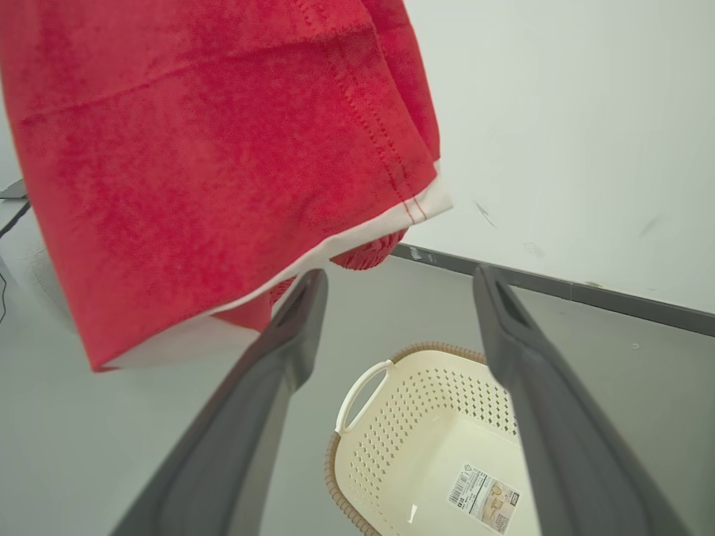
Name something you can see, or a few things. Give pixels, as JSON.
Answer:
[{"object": "hanging clothing", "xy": [202, 155]}]

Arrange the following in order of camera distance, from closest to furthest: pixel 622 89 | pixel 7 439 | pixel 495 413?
pixel 622 89, pixel 495 413, pixel 7 439

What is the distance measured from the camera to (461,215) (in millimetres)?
710

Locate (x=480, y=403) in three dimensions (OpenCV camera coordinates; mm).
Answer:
(177, 194, 515)

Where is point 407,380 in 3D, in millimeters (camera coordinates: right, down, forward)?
(72, 157, 510)

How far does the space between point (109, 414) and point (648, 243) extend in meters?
0.954

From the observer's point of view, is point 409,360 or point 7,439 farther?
point 7,439

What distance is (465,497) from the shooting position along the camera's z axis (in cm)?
47.3

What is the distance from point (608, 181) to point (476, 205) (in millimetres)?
232

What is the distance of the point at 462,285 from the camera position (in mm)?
764

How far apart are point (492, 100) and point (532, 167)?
11.6cm

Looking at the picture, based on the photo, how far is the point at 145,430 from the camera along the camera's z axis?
26.18 inches

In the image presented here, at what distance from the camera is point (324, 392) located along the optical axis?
2.211 ft

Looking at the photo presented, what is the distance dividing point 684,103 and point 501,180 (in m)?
0.262

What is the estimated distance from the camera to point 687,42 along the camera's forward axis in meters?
0.323

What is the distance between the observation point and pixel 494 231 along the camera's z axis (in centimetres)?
67.5

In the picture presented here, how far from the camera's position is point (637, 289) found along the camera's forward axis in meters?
0.534

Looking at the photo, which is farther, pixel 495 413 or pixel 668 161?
pixel 495 413
